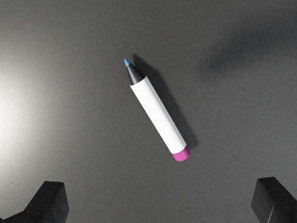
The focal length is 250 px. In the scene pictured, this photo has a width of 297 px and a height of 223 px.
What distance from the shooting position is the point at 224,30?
195mm

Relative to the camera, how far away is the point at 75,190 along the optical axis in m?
0.23

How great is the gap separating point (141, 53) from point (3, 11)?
12.5 cm

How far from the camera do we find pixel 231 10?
0.623ft

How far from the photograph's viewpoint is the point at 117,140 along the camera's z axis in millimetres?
220

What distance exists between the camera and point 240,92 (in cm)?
21.2

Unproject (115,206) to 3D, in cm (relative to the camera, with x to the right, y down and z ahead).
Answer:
(-3.3, 9.6, 24.3)

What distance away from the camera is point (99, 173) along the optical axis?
0.754 feet

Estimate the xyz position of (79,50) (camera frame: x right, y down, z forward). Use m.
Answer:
(-0.056, -0.049, 0.194)

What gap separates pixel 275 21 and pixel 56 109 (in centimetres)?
20.7

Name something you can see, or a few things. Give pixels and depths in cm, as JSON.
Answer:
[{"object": "marker", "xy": [157, 113], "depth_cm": 19.8}]

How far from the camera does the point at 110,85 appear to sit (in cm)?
20.5

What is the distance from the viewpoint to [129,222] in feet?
0.82
